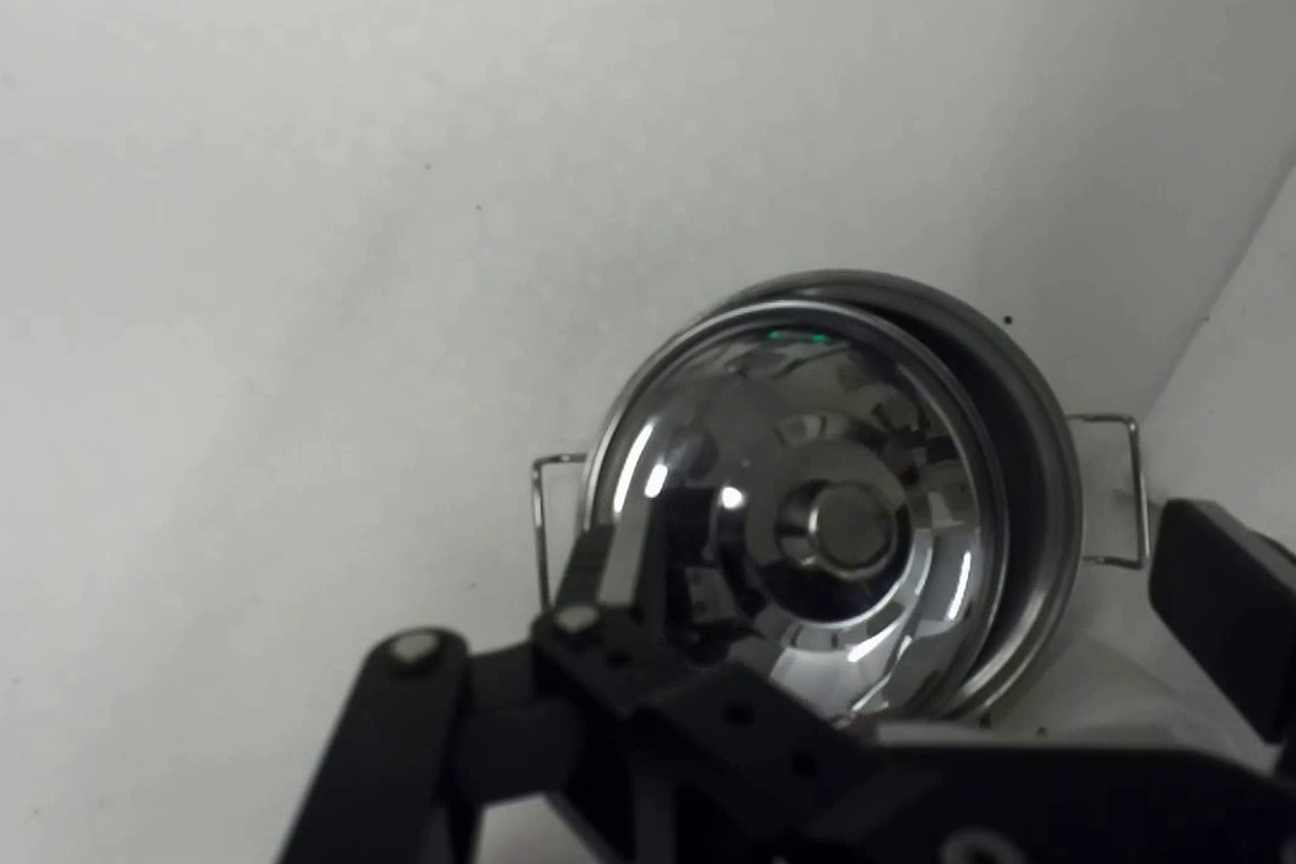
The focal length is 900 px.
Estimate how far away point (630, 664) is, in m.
0.107
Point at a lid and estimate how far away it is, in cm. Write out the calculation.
Position in the image: (791, 422)
Edges: (623, 397), (998, 592)
Size in the image = sqrt((998 - 623)**2 + (592 - 397)**2) = 423 px
True size ~ 8.9 cm
Depth = focal length * true size / size in the image = 900 * 8.9 / 423 = 18.9 cm
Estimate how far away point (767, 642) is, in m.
0.178
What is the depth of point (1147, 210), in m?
0.225
